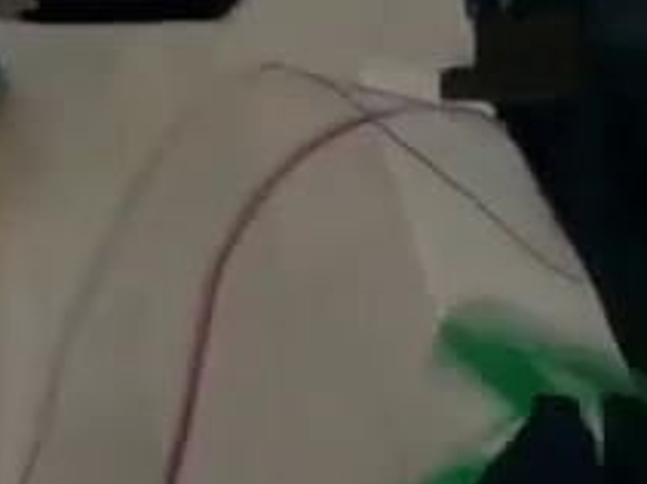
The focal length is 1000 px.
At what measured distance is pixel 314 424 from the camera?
0.938ft

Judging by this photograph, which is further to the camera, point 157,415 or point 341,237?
point 341,237

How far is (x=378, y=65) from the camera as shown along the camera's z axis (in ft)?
1.24

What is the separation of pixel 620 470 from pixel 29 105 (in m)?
0.34

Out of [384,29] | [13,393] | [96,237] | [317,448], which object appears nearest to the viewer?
[317,448]

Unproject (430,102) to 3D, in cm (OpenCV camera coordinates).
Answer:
(4.0, -5.1, 36.1)

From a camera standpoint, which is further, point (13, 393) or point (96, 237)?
point (96, 237)

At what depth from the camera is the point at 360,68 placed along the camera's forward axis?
378 millimetres

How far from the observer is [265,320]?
0.31m

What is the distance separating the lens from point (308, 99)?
371 millimetres

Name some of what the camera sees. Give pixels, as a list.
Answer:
- thin green rubber band (538,387)

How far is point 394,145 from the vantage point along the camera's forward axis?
35.0 cm

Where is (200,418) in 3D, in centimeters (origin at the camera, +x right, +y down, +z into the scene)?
(-3.3, 5.0, 29.4)

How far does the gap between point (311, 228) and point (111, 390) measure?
79mm

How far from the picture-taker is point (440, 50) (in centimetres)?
37.9

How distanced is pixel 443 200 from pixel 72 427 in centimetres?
13.3

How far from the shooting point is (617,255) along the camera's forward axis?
135 mm

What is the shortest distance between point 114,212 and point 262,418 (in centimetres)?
9.8
